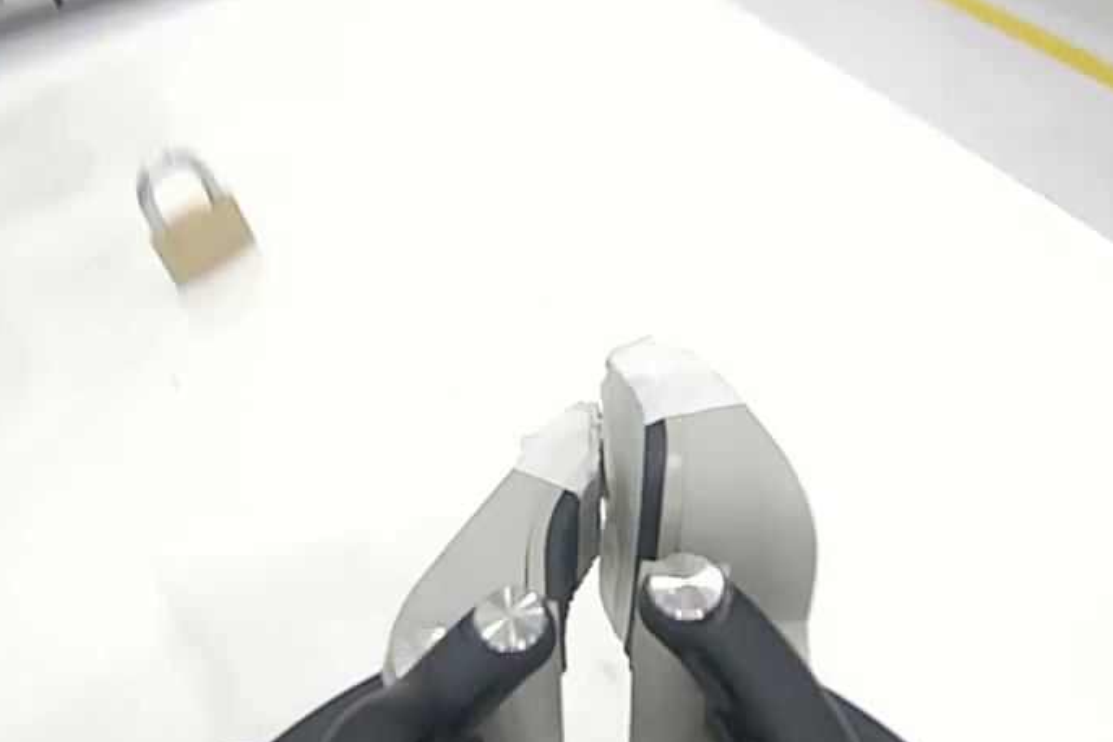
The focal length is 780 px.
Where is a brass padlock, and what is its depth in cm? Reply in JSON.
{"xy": [208, 232], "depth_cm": 36.7}
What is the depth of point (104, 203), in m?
0.399
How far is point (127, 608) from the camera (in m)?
0.276
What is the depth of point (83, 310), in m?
0.358
